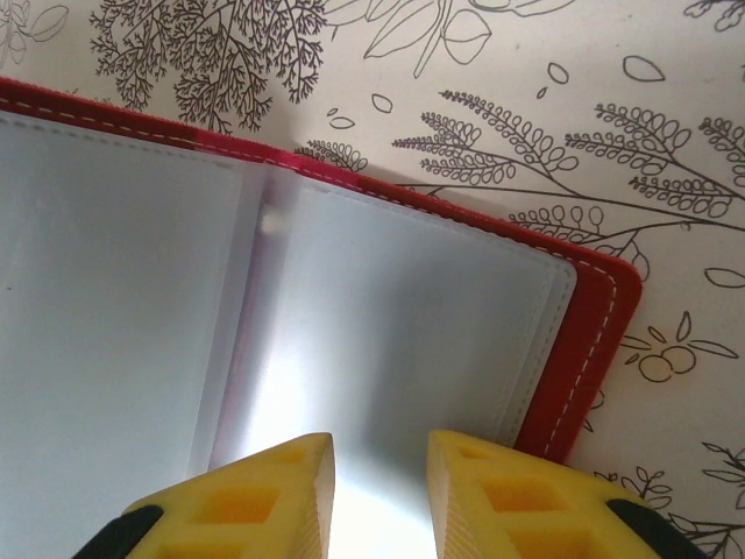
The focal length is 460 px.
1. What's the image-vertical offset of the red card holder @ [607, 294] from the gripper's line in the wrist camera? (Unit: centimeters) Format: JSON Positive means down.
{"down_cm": -3.6}
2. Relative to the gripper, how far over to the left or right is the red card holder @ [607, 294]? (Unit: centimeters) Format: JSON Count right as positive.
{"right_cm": 3.9}
